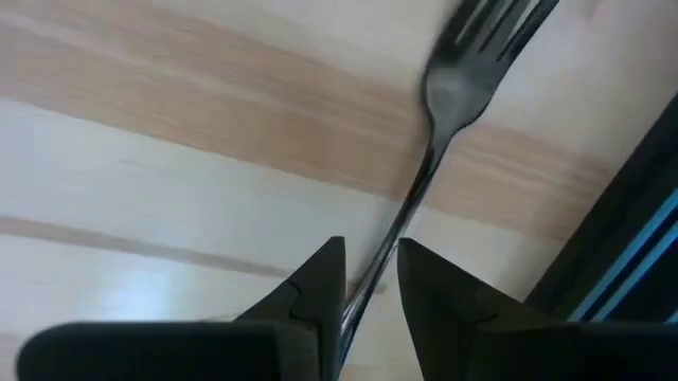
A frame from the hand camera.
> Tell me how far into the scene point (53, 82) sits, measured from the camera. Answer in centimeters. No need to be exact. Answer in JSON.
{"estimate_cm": 8}
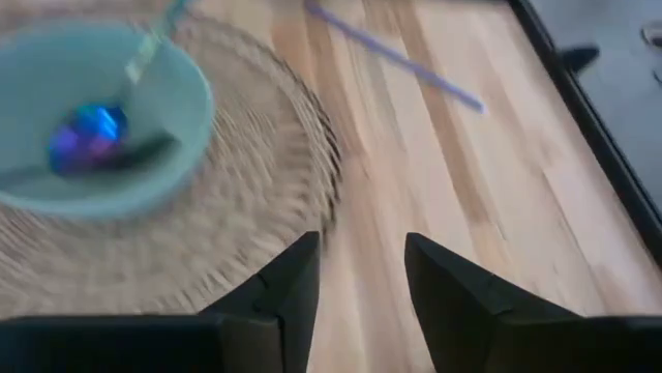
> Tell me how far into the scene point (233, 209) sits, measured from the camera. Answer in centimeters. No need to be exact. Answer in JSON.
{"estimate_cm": 29}
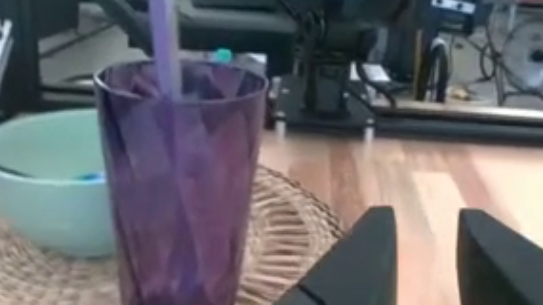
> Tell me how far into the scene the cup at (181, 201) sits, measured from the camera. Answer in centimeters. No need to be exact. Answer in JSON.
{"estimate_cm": 33}
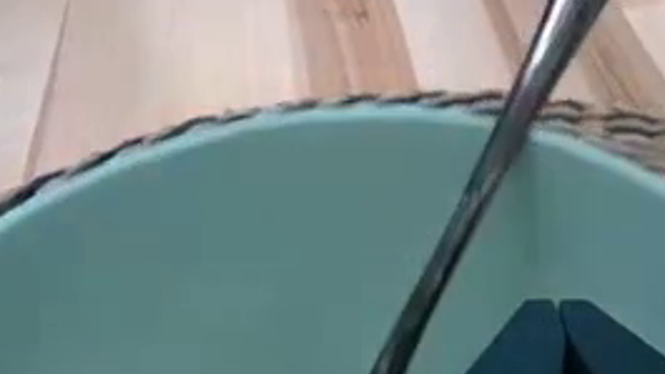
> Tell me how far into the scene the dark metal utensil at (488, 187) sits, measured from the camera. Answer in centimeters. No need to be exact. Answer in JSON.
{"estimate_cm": 15}
